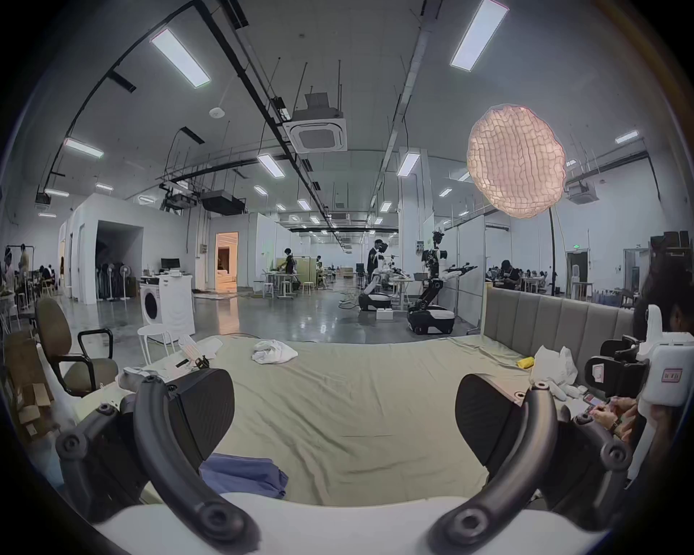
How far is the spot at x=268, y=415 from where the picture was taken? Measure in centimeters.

~53 cm

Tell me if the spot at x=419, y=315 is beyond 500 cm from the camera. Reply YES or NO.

NO

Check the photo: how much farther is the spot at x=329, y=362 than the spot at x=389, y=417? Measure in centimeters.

~42 cm

